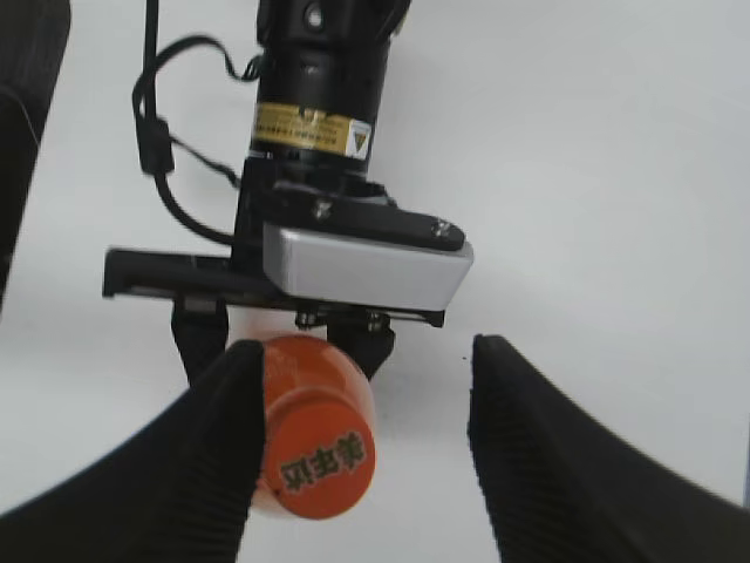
lateral move to align with the bottle (millimetres; count right as positive) ... -13
left/right shift for the label at (283,123) (millimetres; count right as positive) ... -34
end effector advance needed to reach the label at (283,123) (millimetres) ... 141
